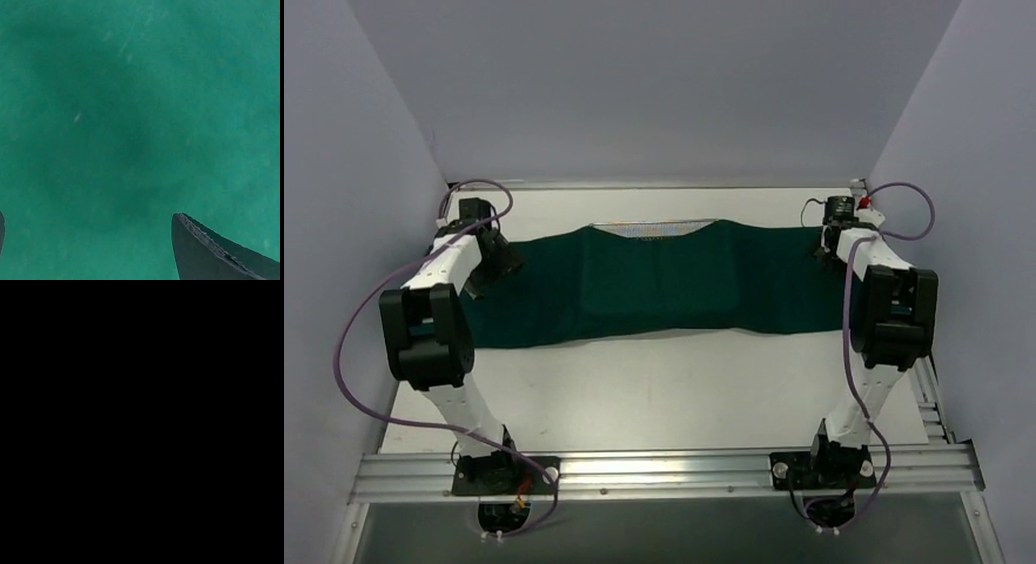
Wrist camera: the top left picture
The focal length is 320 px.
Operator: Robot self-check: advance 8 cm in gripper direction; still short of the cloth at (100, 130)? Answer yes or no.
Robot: no
